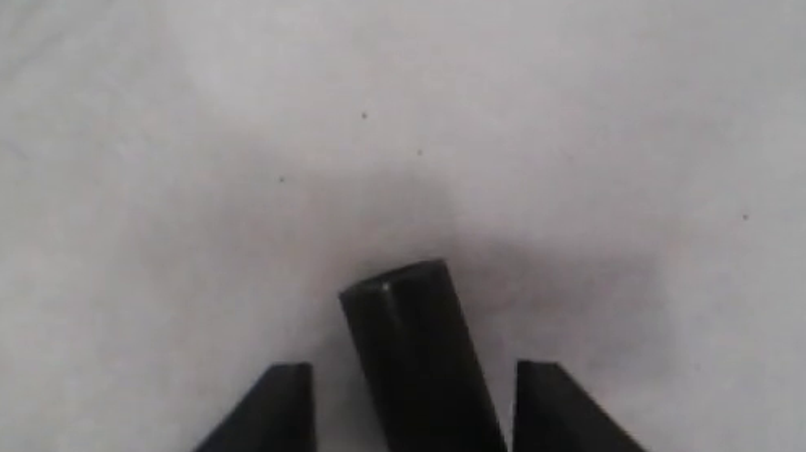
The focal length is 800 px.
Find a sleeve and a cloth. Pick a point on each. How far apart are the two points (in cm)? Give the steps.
Sleeve: pixel (420, 366), depth ≈ 11.7 cm
Cloth: pixel (664, 51), depth ≈ 14.5 cm
Gap across the image ≈ 6.8 cm
Depth gap = 14.5 - 11.7 = 2.8 cm
Total distance = √(gap across the image² + depth gap²) = √(6.8² + 2.8²) = 7.4 cm
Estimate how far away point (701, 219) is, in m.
0.146
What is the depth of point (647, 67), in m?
0.144
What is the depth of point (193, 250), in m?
0.125
